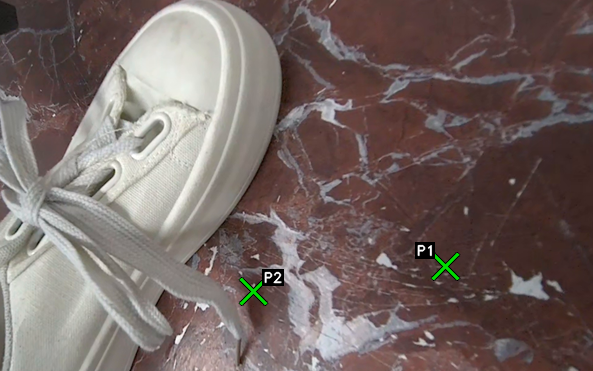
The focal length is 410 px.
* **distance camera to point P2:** 20.8 centimetres.
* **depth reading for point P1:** 18.4 centimetres.
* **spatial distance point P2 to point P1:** 8.7 centimetres.
